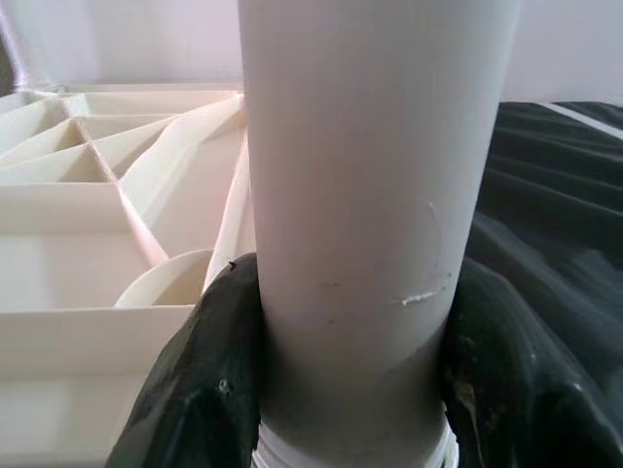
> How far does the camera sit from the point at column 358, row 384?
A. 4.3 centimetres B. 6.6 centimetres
B.
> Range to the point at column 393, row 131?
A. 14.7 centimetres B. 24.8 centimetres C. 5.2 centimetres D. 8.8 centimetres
C.
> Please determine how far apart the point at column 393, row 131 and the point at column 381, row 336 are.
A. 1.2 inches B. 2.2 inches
A.
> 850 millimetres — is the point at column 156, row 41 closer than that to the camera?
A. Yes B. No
A.
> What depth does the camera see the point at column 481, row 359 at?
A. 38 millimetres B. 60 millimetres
B.
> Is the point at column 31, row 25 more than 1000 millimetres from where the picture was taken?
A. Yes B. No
B.
